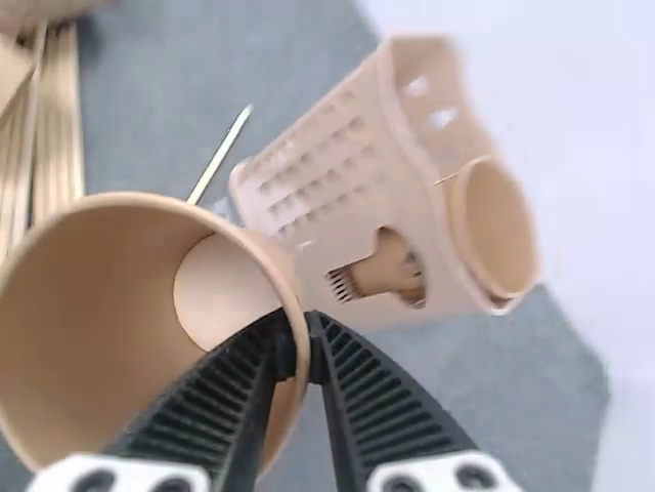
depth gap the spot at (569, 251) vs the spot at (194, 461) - 467 mm.
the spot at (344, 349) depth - 116 mm.
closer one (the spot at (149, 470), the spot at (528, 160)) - The spot at (149, 470).
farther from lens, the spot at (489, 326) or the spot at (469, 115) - The spot at (489, 326).
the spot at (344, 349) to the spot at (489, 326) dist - 422 mm.
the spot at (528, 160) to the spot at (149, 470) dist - 503 mm.
